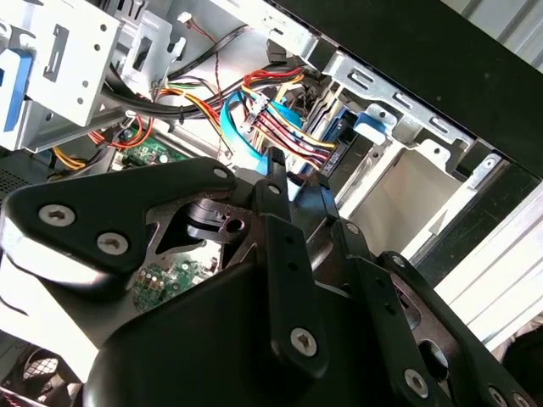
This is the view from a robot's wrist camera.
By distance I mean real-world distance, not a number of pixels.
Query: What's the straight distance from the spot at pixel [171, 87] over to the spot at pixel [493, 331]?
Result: Estimated: 47.0 cm.
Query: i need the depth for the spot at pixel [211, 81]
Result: Around 32.3 cm.
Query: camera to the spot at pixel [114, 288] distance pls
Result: Close to 6.7 cm.
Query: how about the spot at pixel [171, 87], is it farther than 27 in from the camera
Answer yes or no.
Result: no
